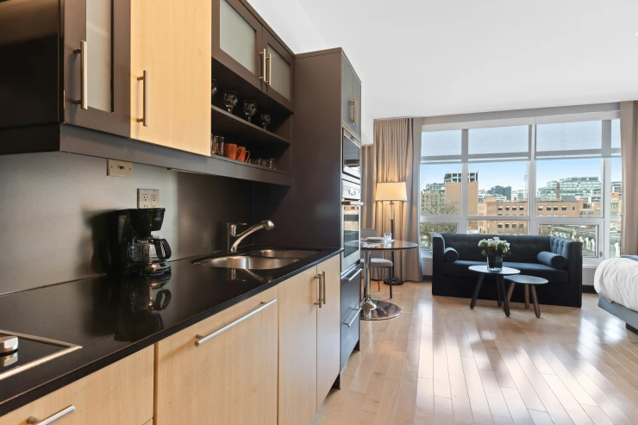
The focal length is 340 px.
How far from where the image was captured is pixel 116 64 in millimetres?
942

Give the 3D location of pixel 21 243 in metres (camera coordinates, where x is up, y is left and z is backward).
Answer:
(-0.09, 0.89, -1.01)

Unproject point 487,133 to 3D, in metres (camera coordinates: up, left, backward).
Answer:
(1.26, -2.66, -5.46)

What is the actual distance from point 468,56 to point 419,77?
0.62m

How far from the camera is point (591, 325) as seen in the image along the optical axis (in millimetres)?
3412

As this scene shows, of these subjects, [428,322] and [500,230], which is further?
[500,230]

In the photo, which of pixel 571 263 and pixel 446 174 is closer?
pixel 571 263

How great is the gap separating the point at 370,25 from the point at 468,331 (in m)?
2.87

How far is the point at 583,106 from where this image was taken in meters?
4.95

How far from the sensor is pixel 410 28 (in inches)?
116

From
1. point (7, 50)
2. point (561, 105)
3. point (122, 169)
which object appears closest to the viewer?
point (7, 50)

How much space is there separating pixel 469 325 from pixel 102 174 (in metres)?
3.35

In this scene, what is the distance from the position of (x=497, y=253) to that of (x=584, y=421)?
7.16 ft

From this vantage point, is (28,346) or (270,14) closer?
(28,346)

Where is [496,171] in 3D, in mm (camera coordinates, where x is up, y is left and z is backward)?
(656, -2800, -5469)

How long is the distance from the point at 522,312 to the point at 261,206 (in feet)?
10.8

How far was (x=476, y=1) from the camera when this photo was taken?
2.56 meters

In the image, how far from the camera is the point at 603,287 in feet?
11.2

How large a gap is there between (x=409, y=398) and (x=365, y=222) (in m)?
3.92

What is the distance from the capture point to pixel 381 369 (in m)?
2.41

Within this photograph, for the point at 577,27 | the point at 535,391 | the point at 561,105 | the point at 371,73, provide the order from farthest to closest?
the point at 561,105 → the point at 371,73 → the point at 577,27 → the point at 535,391

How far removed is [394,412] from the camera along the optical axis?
1906 millimetres

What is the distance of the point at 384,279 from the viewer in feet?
18.3
